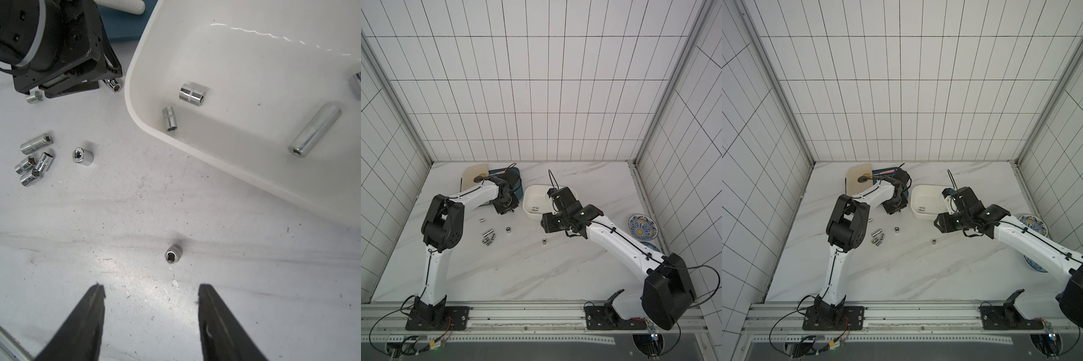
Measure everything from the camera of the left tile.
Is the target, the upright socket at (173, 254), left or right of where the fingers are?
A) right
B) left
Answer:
A)
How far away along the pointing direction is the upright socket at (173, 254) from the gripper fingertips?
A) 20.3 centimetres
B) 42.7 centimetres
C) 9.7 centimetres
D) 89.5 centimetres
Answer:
C)
